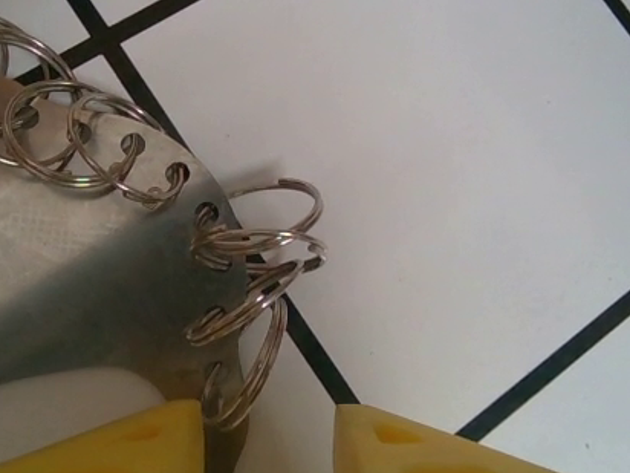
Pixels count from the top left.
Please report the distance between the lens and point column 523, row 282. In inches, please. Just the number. 4.9
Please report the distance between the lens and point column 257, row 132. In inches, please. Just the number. 4.5
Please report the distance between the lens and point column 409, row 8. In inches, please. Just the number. 5.0
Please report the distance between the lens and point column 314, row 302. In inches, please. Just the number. 4.5
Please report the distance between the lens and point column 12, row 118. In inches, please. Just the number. 4.1
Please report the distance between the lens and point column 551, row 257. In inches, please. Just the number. 4.9
